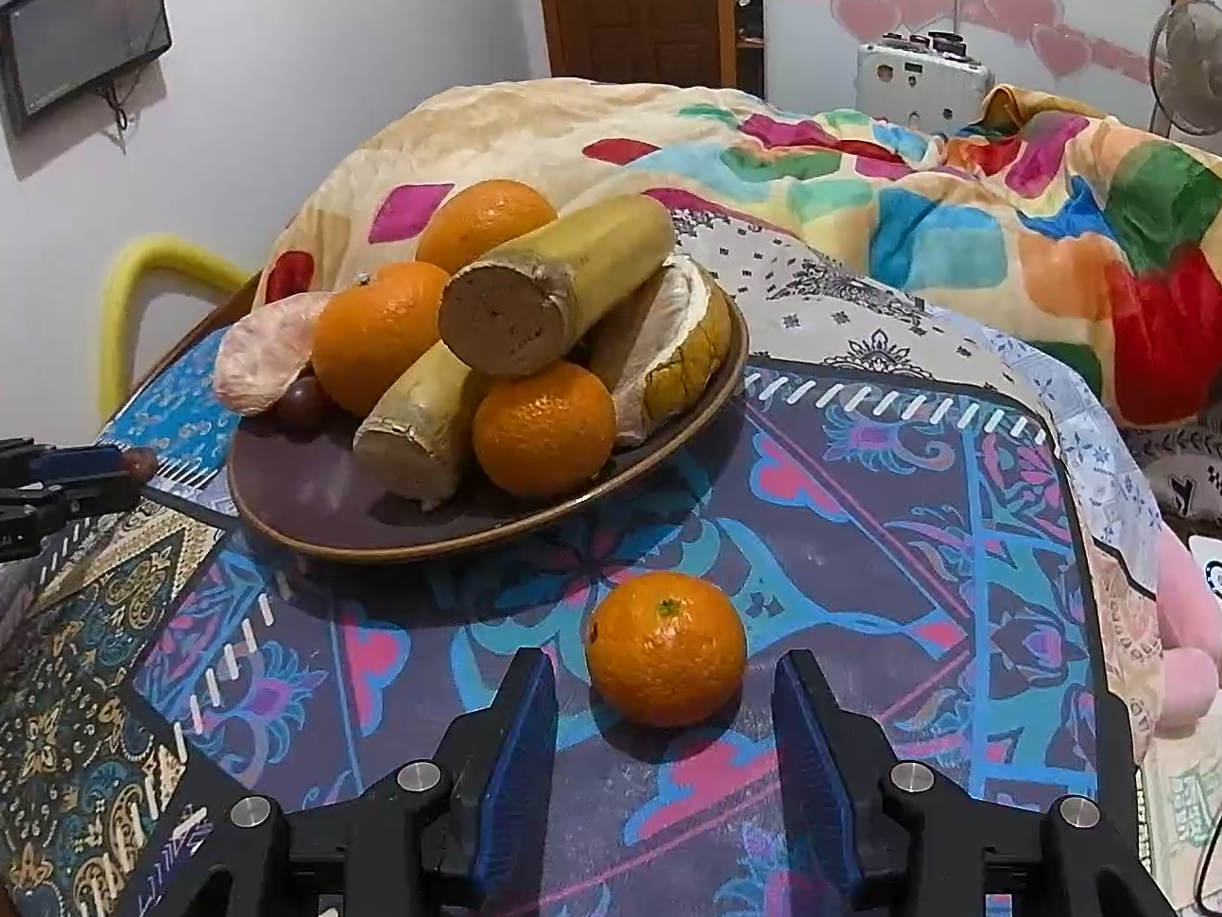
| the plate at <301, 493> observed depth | 7in |
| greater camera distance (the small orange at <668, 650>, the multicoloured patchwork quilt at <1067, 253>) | the multicoloured patchwork quilt |
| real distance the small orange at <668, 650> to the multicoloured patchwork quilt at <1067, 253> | 19in |
